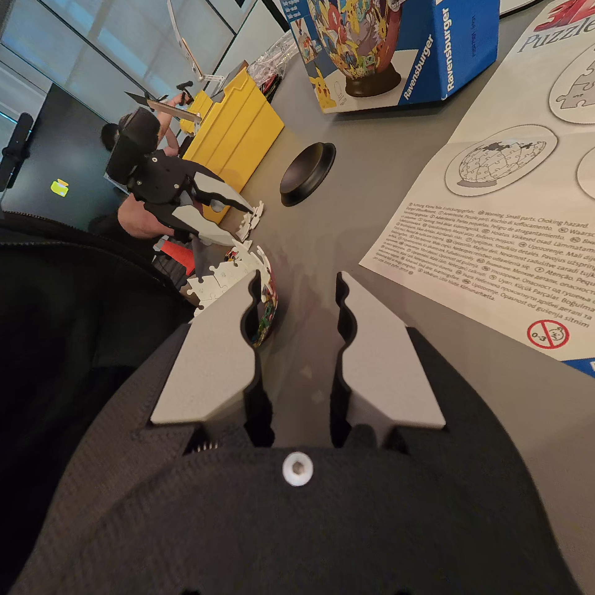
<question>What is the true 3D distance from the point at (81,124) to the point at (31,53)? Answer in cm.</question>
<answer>189.7 centimeters</answer>
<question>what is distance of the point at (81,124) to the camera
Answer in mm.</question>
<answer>2612 millimeters</answer>
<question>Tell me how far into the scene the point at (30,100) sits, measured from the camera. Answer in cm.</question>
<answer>324.5 centimeters</answer>
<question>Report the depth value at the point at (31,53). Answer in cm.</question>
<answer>323.1 centimeters</answer>
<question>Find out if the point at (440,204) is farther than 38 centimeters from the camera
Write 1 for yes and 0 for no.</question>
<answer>0</answer>
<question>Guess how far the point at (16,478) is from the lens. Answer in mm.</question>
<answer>177 millimeters</answer>
